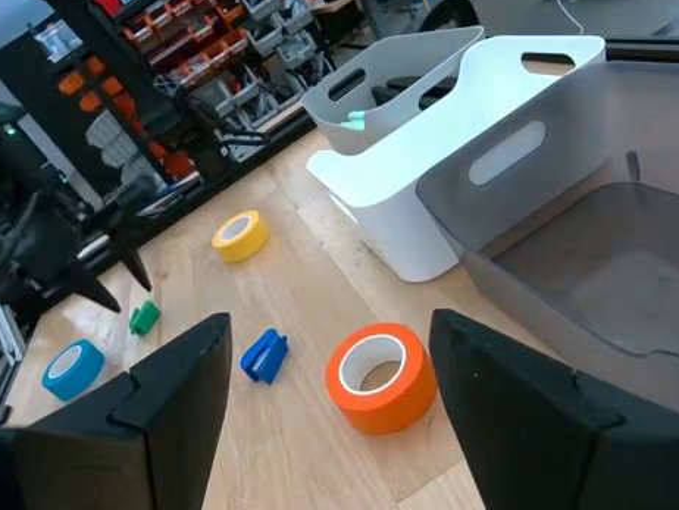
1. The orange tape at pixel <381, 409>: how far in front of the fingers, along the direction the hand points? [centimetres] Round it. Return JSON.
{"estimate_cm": 11}
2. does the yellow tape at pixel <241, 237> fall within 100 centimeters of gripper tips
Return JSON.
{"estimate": true}
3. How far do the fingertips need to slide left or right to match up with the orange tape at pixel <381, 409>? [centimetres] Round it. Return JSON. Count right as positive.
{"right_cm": 4}
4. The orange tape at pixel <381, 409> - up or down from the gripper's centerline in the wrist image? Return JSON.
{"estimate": "down"}
